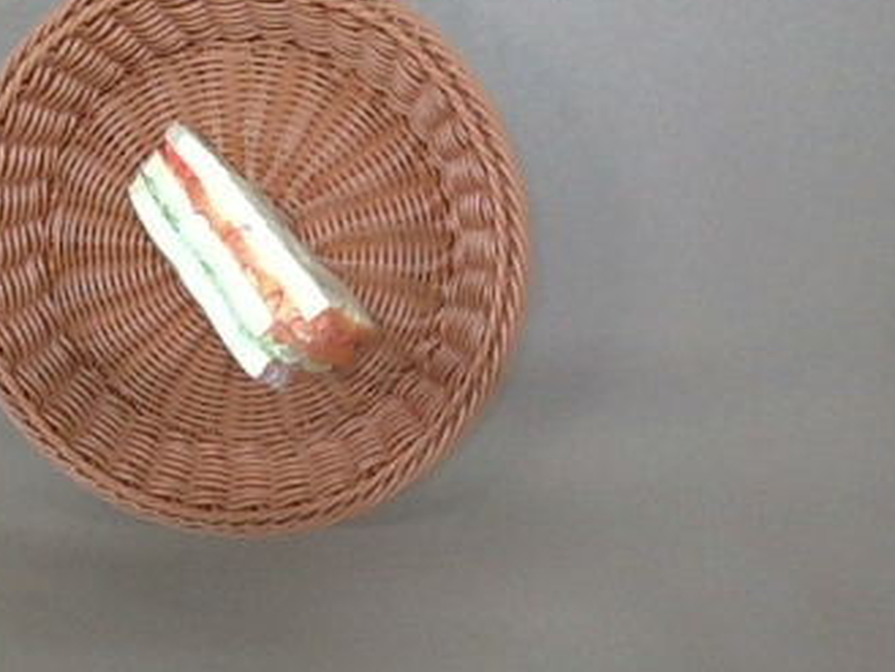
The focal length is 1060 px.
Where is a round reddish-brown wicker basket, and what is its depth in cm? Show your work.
Location: (58, 240)
Opposite edges: (31, 34), (448, 451)
Span in pixels = √((448 − 31)² + (451 − 34)²) = 590 px
True span ≈ 29.2 cm
Distance from the camera = focal length × true span ÷ span in pixels = 1060 × 29.2 ÷ 590 = 52.5 cm
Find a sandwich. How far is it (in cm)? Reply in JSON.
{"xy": [251, 254], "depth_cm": 48.4}
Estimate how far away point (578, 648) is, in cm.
63.5
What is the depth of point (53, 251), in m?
0.573
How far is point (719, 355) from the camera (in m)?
0.592
